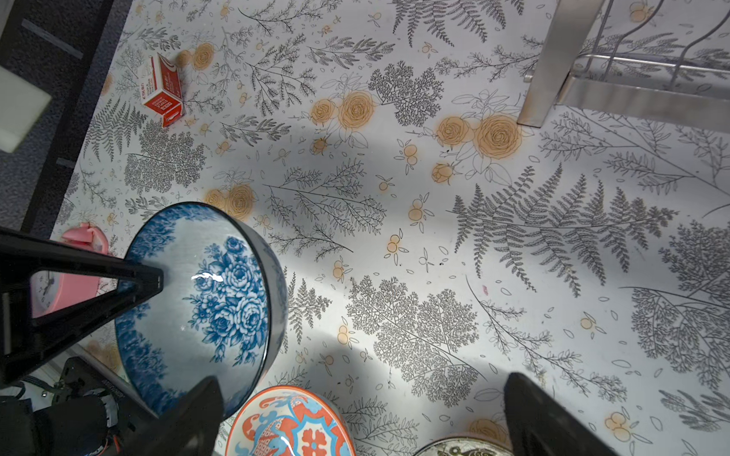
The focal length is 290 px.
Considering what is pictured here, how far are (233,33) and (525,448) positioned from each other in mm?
495

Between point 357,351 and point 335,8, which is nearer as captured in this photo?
point 357,351

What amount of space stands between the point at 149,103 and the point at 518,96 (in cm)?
45.2

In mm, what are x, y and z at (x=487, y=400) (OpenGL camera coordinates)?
(100, -132, -238)

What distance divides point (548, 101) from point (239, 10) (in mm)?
409

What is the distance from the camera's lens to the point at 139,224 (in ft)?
1.29

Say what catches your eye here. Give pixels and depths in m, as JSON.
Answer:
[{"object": "small red-and-white box", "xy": [162, 87], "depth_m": 0.376}]

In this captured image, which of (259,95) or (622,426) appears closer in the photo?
(622,426)

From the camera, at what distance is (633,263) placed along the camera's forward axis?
0.22 m

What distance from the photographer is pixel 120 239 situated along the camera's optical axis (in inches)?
15.85

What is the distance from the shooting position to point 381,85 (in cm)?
31.1

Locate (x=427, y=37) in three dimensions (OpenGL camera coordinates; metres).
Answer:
(0.066, 0.187, -0.303)

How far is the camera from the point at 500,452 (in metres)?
0.21

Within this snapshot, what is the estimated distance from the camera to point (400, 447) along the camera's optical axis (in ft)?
0.83

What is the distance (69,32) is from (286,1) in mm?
393

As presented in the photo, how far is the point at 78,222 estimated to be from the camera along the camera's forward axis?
0.44 meters

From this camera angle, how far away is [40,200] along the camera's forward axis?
1.546ft

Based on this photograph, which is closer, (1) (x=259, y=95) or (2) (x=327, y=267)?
(2) (x=327, y=267)
